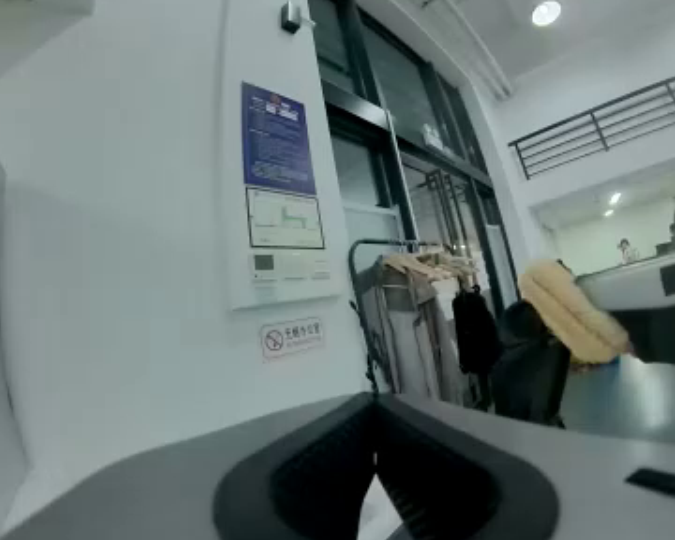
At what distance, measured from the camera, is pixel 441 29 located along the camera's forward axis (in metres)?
2.960

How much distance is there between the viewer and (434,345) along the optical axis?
119.7cm

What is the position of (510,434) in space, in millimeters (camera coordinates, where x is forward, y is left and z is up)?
(66, -48, -47)

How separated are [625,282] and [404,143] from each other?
2322mm

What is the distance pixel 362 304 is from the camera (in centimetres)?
111.0

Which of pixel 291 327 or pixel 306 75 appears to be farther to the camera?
pixel 306 75

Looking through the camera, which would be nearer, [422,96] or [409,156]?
[409,156]

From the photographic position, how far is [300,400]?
90.9 centimetres

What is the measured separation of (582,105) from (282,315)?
5.278m

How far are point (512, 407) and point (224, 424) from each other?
90.1 cm

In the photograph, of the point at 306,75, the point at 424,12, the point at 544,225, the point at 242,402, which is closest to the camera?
the point at 242,402

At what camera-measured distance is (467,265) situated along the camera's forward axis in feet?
4.957

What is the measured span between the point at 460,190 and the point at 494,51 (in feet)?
9.952

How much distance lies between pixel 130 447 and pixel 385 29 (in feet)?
13.764

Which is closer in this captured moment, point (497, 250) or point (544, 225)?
point (497, 250)

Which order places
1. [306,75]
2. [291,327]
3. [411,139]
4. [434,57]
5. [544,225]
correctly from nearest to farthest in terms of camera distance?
1. [291,327]
2. [306,75]
3. [411,139]
4. [434,57]
5. [544,225]

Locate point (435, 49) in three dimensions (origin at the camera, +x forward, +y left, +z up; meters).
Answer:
(3.096, -1.299, 3.017)

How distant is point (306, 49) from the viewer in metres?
1.243

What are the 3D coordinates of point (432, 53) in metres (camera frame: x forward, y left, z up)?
(3.164, -1.264, 3.001)

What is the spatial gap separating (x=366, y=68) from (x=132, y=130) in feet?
7.039

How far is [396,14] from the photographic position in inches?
101.45

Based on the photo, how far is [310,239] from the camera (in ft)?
3.368

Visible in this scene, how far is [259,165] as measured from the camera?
94.6 cm
